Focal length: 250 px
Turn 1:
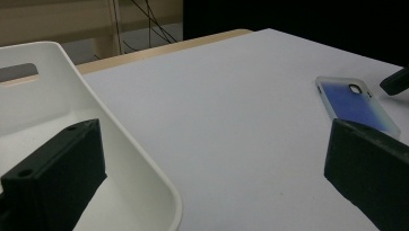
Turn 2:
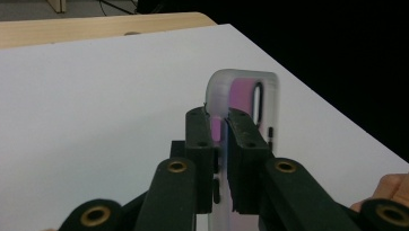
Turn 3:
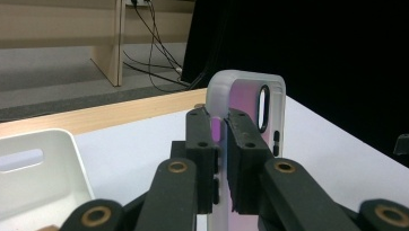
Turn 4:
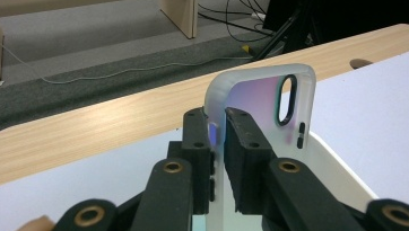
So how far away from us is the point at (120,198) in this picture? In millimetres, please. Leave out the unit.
211

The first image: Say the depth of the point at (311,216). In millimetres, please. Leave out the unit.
212

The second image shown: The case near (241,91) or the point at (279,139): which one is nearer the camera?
case near (241,91)

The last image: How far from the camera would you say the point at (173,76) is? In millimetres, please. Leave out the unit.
1410

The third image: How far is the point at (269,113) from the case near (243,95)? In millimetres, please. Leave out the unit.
20

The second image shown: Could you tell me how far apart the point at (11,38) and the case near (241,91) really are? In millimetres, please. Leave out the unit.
379

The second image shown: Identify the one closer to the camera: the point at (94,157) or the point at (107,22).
point at (94,157)

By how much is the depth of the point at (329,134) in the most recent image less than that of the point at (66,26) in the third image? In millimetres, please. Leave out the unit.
1120

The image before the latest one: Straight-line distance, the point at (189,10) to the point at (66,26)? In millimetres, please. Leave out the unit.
847

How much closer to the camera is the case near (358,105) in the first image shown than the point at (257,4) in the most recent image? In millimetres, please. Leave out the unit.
1441

